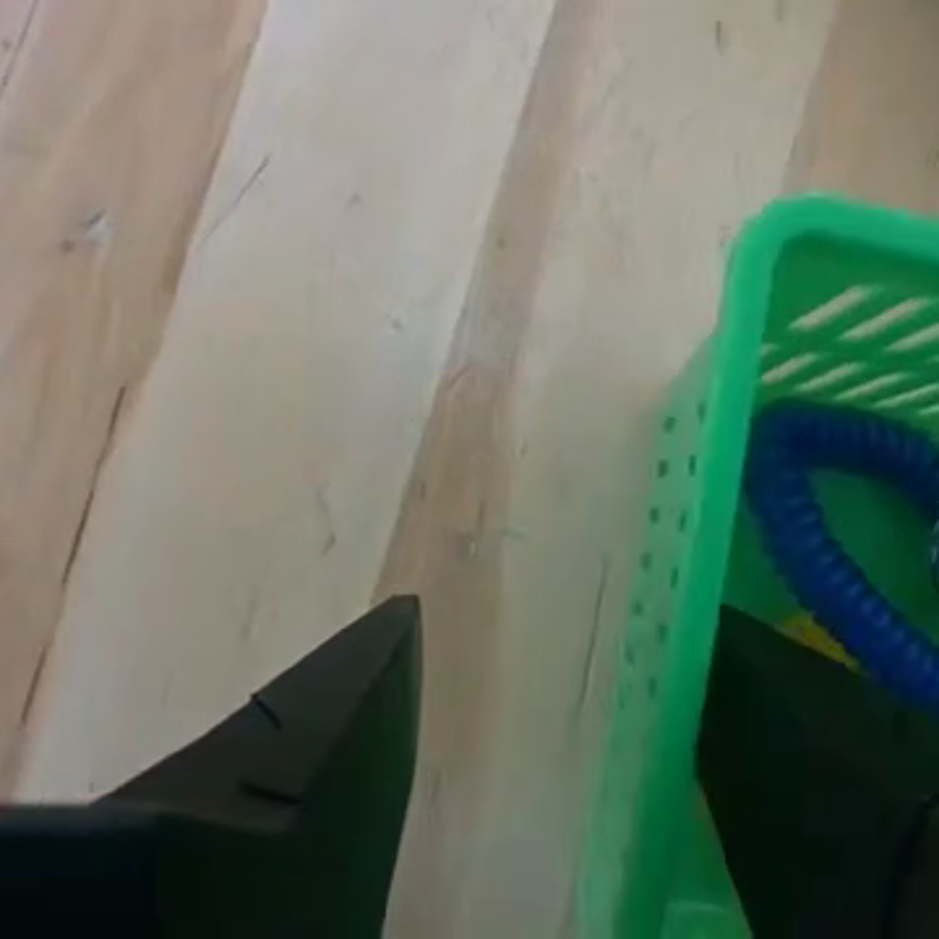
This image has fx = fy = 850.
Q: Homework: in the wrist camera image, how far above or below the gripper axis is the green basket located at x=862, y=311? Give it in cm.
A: 3.9 cm up
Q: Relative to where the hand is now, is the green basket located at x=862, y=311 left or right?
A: Right
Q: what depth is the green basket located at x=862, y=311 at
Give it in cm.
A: 10.2 cm
